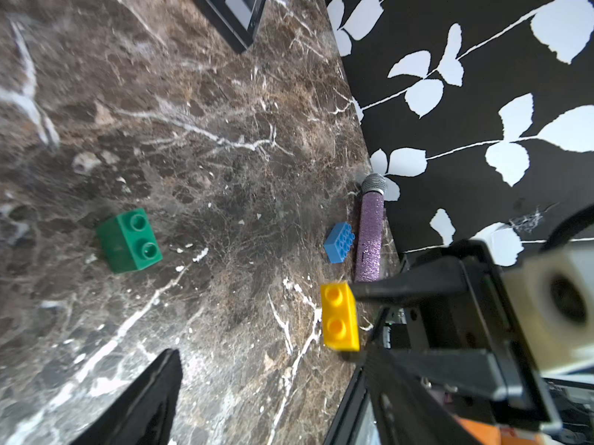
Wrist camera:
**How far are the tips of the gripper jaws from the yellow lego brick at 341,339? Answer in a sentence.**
The gap is 6.0 cm.

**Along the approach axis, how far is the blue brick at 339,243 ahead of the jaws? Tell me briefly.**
24.9 cm along the approach axis.

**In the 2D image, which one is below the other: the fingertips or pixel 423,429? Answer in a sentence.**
In the 2D image, pixel 423,429 is below the fingertips.

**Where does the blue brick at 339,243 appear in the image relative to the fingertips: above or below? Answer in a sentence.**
The blue brick at 339,243 appears above the fingertips in the image.

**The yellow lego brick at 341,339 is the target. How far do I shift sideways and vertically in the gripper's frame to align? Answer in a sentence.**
To line the gripper up with the yellow lego brick at 341,339 in its own frame, it should move 4.0 cm to the right and 3.1 cm down.

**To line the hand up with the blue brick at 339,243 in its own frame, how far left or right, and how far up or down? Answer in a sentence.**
The sideways and vertical offset from the gripper's axis to the blue brick at 339,243 is 10.2 cm to the right and 11.2 cm down.

